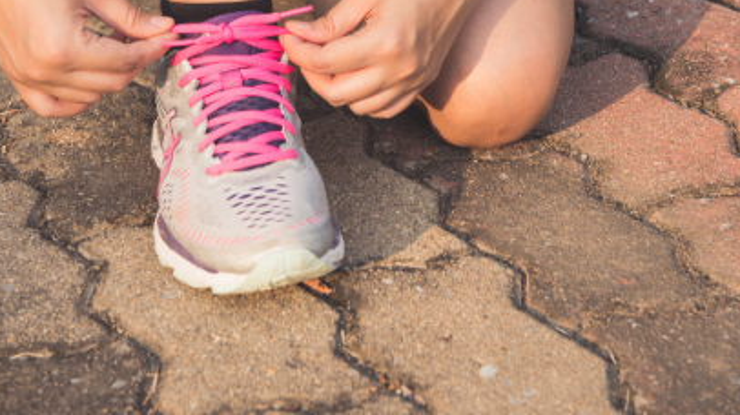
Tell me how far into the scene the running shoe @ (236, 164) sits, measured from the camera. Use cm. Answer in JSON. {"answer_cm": 102.0}
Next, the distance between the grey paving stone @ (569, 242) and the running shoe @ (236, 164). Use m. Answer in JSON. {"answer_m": 0.200}
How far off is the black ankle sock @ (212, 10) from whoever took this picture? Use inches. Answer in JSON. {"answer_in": 41.2}
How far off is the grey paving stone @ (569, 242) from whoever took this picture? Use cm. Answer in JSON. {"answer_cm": 107.1}
